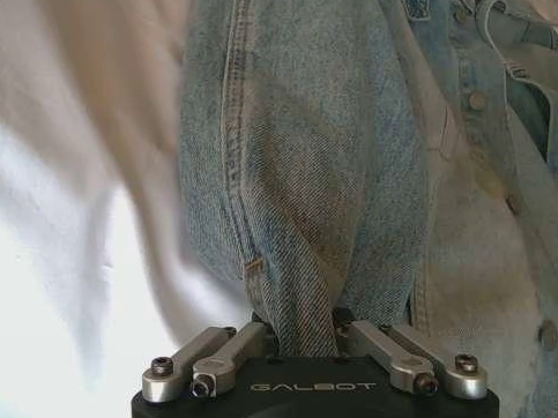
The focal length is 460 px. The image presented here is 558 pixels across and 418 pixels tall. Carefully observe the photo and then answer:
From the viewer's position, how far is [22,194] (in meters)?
0.187

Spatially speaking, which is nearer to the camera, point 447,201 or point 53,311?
point 53,311

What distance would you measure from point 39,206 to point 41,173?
14 millimetres

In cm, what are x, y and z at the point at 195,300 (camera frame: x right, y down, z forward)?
(-4.0, 4.4, 21.7)

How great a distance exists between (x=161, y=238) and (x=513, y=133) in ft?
1.141

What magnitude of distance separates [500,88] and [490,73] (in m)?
0.018

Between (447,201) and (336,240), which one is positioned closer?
(336,240)

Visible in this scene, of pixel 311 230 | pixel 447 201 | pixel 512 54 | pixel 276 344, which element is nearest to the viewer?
pixel 276 344

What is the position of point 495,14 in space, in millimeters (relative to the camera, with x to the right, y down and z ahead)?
(243, -219, 514)

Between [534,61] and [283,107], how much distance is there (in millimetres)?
453

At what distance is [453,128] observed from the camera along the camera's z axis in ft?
1.123

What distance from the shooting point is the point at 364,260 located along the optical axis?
0.238 metres

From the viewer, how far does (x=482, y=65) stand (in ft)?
1.458

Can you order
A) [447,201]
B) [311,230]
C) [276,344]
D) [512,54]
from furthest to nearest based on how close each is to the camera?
[512,54], [447,201], [311,230], [276,344]

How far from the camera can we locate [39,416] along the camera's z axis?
0.671ft

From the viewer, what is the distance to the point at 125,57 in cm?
24.9

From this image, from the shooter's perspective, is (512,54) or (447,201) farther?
(512,54)

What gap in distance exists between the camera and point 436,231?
287mm

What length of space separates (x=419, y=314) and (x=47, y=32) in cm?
23.7

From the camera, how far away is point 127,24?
0.262 metres

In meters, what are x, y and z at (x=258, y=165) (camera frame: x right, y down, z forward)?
(-0.009, -0.019, 0.204)

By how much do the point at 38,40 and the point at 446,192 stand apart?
253 mm

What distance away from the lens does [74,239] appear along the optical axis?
0.653 ft
